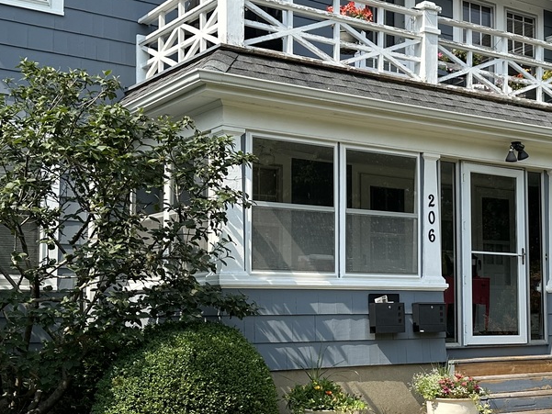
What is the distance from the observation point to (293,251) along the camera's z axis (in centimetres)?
875

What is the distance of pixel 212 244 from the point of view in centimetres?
835

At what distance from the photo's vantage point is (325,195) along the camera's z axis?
29.5ft

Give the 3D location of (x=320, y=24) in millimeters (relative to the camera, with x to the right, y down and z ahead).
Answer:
(527, -2107, 9780)

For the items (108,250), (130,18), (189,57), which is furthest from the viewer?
(130,18)

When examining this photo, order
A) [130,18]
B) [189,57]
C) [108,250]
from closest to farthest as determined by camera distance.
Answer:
[108,250]
[189,57]
[130,18]

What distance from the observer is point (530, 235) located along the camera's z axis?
1090 cm

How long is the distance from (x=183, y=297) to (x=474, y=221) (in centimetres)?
449

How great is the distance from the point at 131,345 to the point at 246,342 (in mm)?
984

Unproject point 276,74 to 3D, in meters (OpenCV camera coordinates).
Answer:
(0.02, -1.32, 8.50)

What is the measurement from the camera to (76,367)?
24.8 feet

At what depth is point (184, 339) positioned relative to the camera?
7.25m

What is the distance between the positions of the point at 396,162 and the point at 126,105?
10.2ft

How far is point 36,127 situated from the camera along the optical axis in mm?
7493

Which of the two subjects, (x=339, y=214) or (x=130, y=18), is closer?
(x=339, y=214)

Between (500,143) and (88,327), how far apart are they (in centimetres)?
549

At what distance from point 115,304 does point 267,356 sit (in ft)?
5.29

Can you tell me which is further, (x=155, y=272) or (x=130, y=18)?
(x=130, y=18)

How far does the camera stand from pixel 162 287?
25.8 ft

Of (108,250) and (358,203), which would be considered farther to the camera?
(358,203)

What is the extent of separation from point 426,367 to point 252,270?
92.2 inches

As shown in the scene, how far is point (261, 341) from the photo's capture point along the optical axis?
8281 mm

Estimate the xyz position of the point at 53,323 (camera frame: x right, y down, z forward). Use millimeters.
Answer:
(-1891, 1018, 7596)
